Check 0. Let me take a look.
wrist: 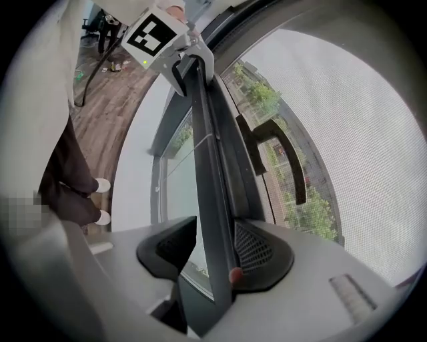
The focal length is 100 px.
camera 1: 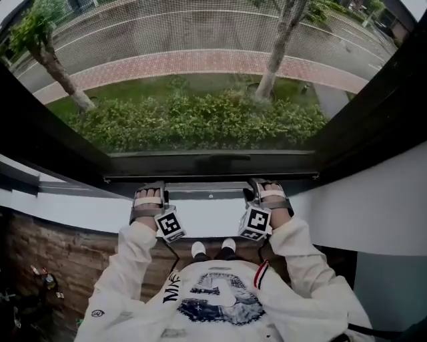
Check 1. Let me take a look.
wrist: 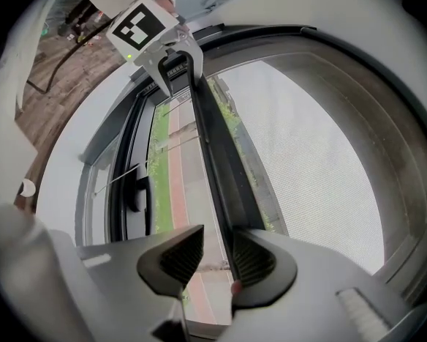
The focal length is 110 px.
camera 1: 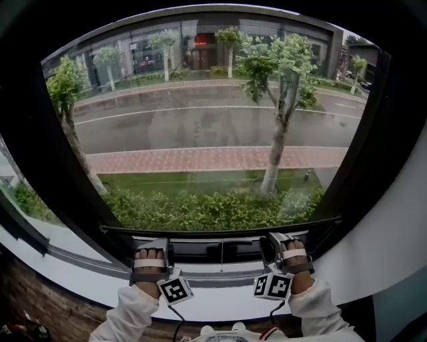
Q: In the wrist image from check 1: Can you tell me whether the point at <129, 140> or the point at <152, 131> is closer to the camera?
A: The point at <129, 140>
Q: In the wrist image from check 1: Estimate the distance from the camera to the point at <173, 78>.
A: Roughly 33.6 cm
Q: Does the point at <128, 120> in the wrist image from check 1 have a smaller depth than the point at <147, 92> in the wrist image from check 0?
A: Yes
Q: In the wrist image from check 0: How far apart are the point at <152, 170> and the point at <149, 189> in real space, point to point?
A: Roughly 18.0 cm
